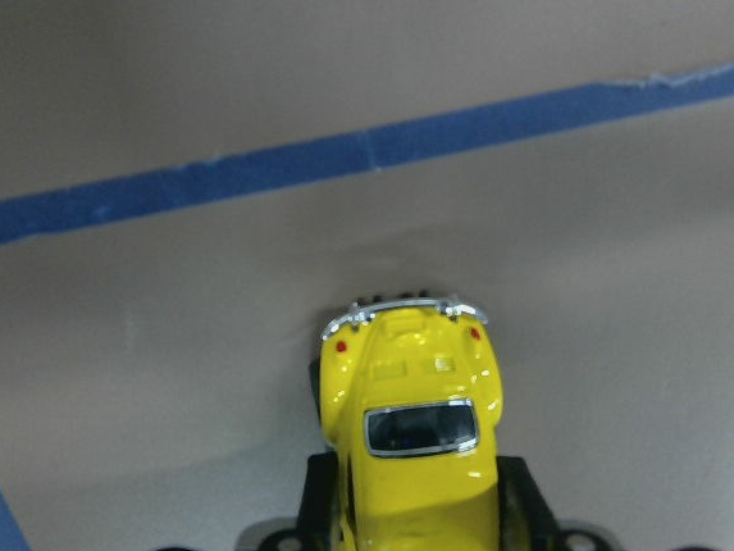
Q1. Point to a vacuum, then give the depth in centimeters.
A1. I'd need a view that shows the vacuum, and this one doesn't.

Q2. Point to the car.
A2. [413, 445]

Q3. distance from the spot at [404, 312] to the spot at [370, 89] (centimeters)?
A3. It comes to 5.5 centimeters.

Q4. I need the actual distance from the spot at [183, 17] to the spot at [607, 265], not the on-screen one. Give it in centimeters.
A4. Close to 12.5 centimeters.

